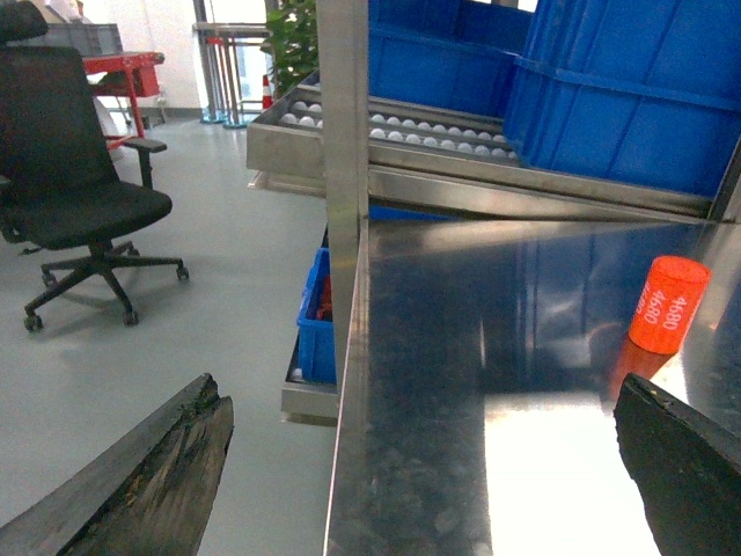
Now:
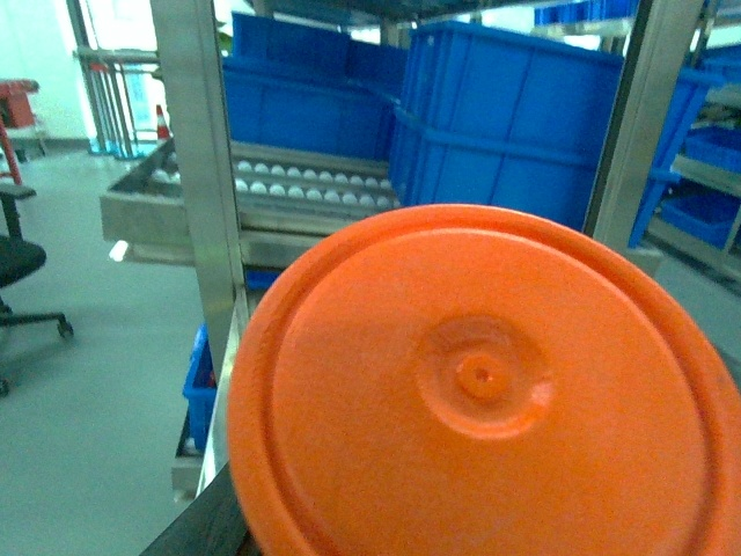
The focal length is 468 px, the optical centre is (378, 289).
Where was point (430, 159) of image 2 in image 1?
[558, 101]
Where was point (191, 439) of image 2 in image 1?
[298, 369]
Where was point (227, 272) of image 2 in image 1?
[354, 201]
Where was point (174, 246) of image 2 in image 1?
[307, 176]
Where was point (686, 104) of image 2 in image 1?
out of view
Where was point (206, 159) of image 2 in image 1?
[348, 89]
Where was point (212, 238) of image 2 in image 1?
[344, 167]
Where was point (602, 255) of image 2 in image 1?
moved
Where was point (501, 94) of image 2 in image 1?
[644, 30]
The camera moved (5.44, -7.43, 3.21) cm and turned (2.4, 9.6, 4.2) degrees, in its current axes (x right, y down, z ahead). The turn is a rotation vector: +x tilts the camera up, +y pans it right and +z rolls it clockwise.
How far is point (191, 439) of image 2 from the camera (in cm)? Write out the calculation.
Same point in image 1: (298, 369)
Lens distortion: small
Corrected for the turn = (298, 369) rotated by (-2.4, -9.6, -4.2) degrees = (220, 402)
Disparity in y = 402 - 439 = -37 px
Pixels from centre = 402 - 289 = 113 px
Depth = (focal length * move down - pixels from centre * move ahead) / disparity = (468 * (-7.43) - 113 * 3.21) / (-37) = (-3477.24 - 362.73) / (-37) = -3839.97 / (-37) = 103.8 cm
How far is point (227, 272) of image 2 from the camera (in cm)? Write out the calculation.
Same point in image 1: (354, 201)
Lens distortion: small
Corrected for the turn = (354, 201) rotated by (-2.4, -9.6, -4.2) degrees = (269, 224)
Disparity in y = 224 - 272 = -48 px
Pixels from centre = 224 - 289 = -65 px
Depth = (focal length * move down - pixels from centre * move ahead) / disparity = (468 * (-7.43) - (-65) * 3.21) / (-48) = (-3477.24 - (-208.65)) / (-48) = -3268.59 / (-48) = 68.1 cm
